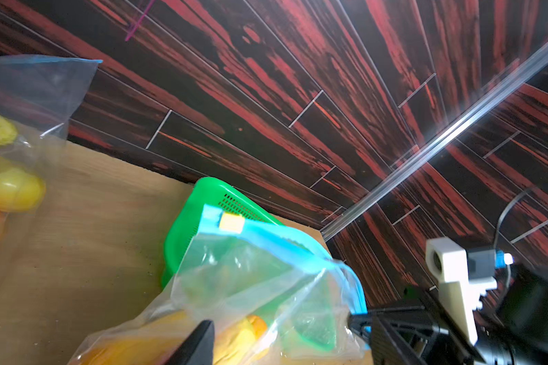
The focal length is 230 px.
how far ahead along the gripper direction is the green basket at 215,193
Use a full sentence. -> The axial distance from the jaws to the green basket at 215,193 is 15 in.
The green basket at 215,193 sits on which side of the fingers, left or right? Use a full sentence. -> The side of the gripper that the green basket at 215,193 is on is the left.
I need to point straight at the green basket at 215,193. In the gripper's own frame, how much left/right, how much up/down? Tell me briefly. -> You'd move 6 in left and 5 in down.
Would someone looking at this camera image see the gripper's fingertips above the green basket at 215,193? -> No.
